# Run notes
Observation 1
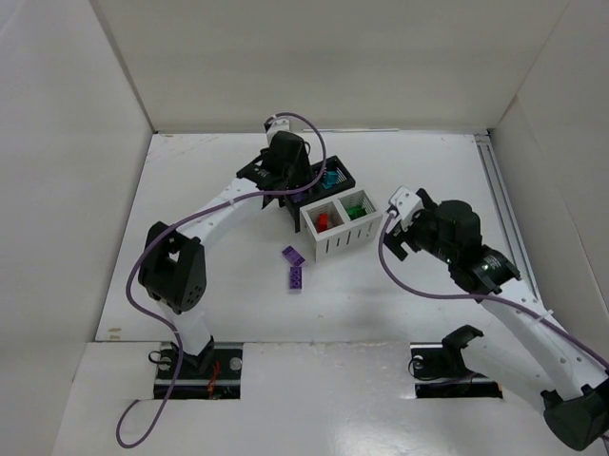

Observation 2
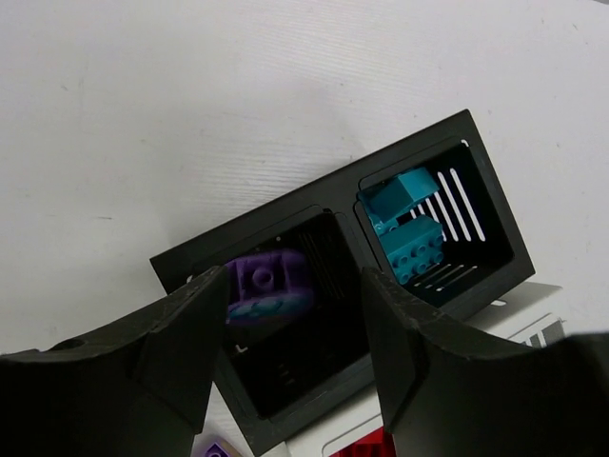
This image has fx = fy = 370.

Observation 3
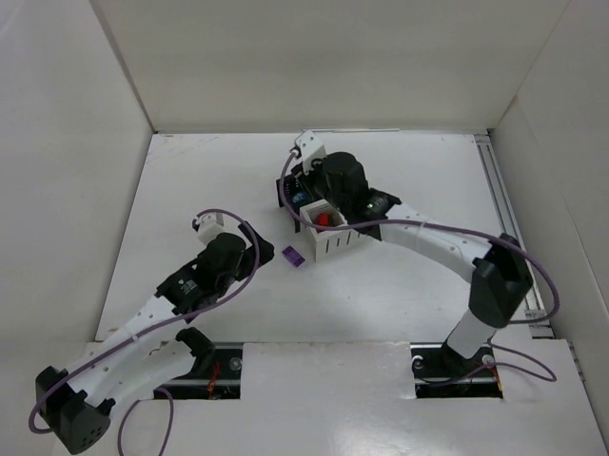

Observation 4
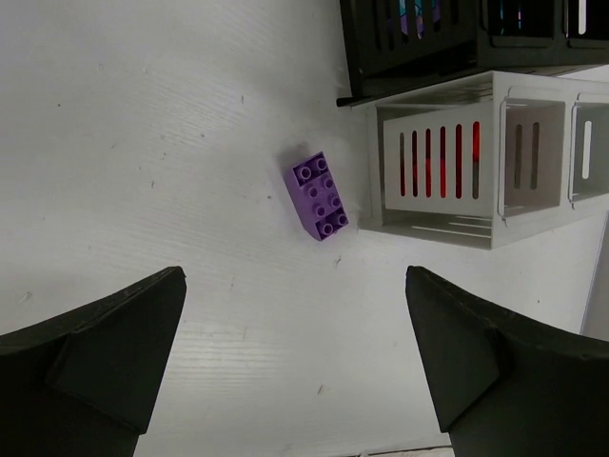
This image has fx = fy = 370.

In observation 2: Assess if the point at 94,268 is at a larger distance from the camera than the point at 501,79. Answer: No.
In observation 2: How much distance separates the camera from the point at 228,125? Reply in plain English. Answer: The camera depth at the point at 228,125 is 30.3 centimeters.
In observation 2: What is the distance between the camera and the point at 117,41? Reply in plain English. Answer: The z-distance from the camera to the point at 117,41 is 28.2 centimeters.
